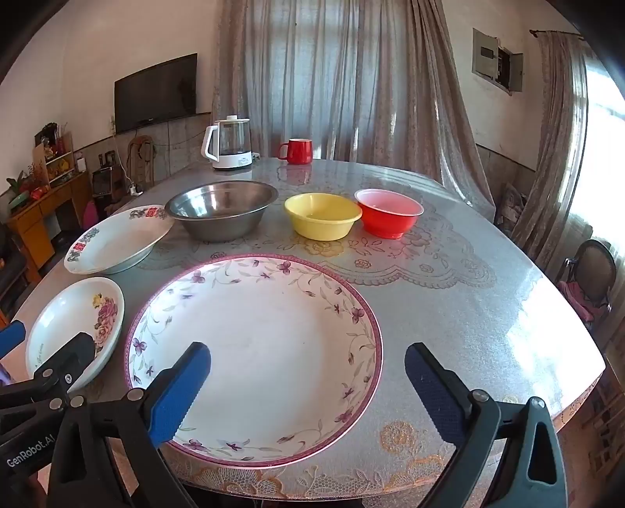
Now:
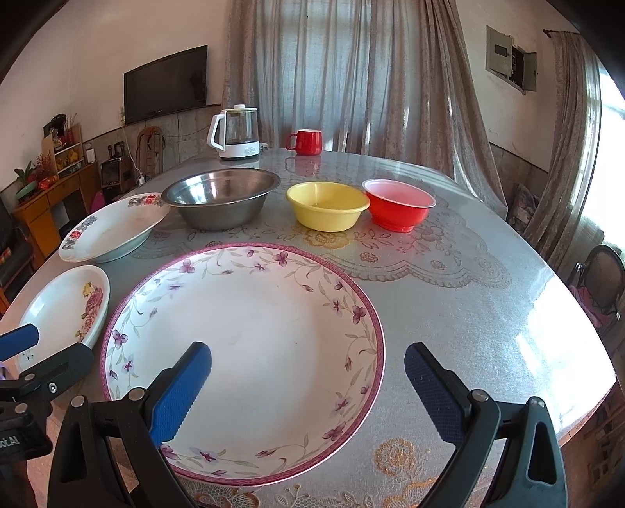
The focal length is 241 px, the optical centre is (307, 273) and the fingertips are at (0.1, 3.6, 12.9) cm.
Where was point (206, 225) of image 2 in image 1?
[209, 237]
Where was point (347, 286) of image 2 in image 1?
[345, 291]
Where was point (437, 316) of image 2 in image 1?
[427, 314]
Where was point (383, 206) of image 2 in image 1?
[374, 215]
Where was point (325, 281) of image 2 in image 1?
[326, 287]
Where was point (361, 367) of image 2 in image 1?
[362, 361]
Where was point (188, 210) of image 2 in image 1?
[192, 223]
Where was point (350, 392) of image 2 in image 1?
[354, 382]
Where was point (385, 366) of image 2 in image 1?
[383, 359]
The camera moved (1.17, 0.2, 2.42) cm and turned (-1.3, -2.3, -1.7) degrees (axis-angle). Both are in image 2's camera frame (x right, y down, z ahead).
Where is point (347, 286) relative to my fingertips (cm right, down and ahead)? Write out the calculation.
Match in image 1: (345, 291)
Lens distortion: small
Without the rotation = (345, 291) rotated by (1.3, 2.3, 1.7) degrees = (354, 287)
Disparity in x = 354 - 347 = 7 px, too small to triangulate
Depth by eye ~ 19.7 cm
Right of the camera = (x - centre x) * depth / focal length = (347 - 307) * 19.7 / 241 = 3.3 cm
Down from the camera = (y - centre y) * depth / focal length = (286 - 273) * 19.7 / 241 = 1.1 cm
From the fingertips = (right, down, depth) - fingertips = (3.3, 1.1, 19.7) - (0.1, 3.6, 12.9) = (3.2, -2.5, 6.8) cm
Between the fingers? no
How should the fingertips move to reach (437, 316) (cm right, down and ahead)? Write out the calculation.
Match in image 1: (427, 314)
Lens distortion: too large to triangulate
Depth by eye ~ 20.8 cm
Right of the camera ~ 12.7 cm
Down from the camera ~ 4.2 cm
From the fingertips = (right, down, depth) - fingertips = (12.7, 4.2, 20.8) - (0.1, 3.6, 12.9) = (12.6, 0.6, 7.9) cm
Between the fingers? no
